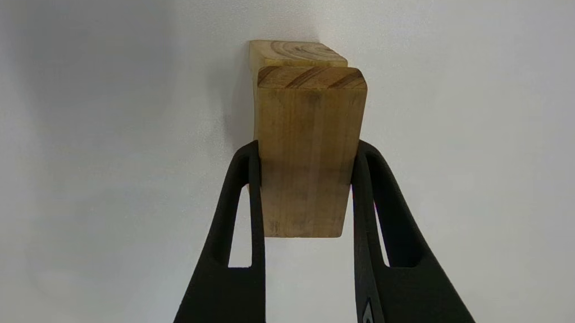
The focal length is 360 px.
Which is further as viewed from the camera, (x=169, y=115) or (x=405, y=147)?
(x=405, y=147)

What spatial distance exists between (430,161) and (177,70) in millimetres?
164

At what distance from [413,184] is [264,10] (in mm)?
145

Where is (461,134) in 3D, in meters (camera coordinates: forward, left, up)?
(0.234, -0.109, 0.017)

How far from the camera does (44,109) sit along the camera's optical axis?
15.8 cm

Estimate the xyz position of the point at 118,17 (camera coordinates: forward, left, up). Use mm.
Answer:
(151, 72, 61)

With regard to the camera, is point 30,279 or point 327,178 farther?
point 30,279

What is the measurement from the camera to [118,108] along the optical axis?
0.550 ft

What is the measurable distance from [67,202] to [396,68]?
0.188 metres

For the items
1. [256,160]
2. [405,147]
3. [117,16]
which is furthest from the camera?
[405,147]

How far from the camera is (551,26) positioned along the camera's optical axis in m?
0.217

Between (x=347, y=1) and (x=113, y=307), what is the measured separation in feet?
0.717

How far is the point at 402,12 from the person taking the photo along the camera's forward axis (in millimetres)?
188

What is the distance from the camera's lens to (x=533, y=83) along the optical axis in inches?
9.15

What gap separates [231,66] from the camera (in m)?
0.174

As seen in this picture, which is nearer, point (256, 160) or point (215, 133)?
point (256, 160)

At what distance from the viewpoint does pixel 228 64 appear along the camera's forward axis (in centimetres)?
17.4

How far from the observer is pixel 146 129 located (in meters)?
0.176

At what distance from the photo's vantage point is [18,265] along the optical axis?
0.608 ft

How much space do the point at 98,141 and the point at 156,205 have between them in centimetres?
4.6

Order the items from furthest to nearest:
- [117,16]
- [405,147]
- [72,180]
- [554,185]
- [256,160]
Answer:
1. [554,185]
2. [405,147]
3. [72,180]
4. [117,16]
5. [256,160]

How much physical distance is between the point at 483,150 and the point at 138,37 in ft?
0.722

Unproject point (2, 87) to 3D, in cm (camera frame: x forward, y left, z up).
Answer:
(14.9, 12.2, 3.2)
